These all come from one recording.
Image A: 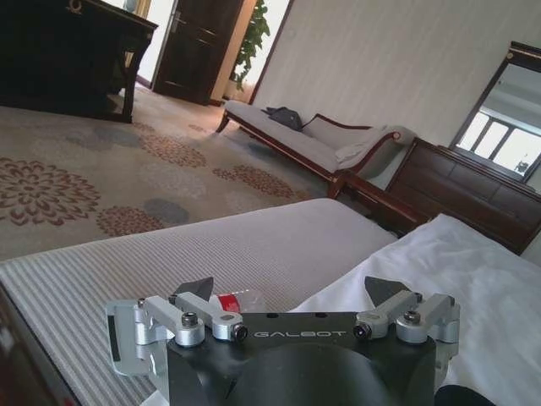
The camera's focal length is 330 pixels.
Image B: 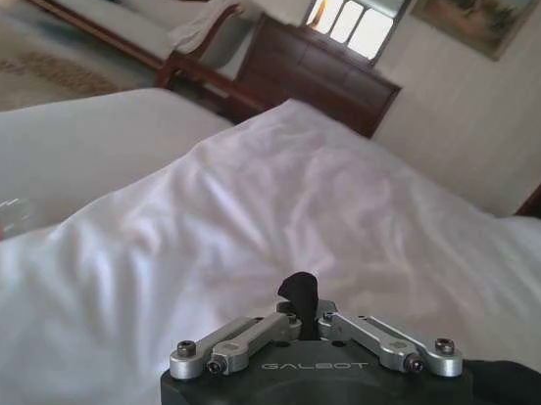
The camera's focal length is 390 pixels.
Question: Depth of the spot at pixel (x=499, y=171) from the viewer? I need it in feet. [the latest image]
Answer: 11.0 ft

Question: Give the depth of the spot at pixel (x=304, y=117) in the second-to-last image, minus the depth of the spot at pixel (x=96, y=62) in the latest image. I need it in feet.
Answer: 3.3 ft

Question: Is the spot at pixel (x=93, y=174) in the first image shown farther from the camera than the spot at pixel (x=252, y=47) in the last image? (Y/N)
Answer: N

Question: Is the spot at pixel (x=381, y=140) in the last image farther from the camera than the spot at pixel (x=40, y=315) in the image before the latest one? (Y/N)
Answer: Y

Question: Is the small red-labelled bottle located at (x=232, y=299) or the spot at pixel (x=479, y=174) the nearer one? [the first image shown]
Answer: The small red-labelled bottle located at (x=232, y=299)

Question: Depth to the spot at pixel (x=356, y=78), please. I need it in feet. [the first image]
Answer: 11.7 ft

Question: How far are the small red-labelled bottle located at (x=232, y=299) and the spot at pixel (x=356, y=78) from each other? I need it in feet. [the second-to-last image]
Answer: 11.5 ft

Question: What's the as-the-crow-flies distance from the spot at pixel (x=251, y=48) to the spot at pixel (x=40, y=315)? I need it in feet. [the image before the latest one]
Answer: 17.1 ft

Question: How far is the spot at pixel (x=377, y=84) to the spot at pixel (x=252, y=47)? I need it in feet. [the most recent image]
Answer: 3.2 ft

